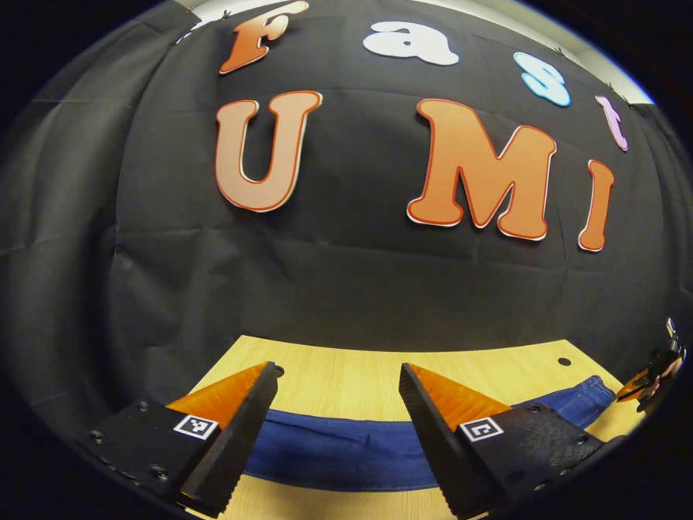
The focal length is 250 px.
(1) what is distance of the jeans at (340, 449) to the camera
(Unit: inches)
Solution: 11.6 inches
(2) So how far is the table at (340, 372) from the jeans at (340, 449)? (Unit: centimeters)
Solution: 26.8 centimeters
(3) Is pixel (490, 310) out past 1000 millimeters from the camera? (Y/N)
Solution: N
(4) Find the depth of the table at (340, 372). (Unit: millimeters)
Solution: 559 millimeters
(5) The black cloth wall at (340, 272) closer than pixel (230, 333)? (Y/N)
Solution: Y
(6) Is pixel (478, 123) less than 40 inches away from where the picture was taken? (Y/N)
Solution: Y
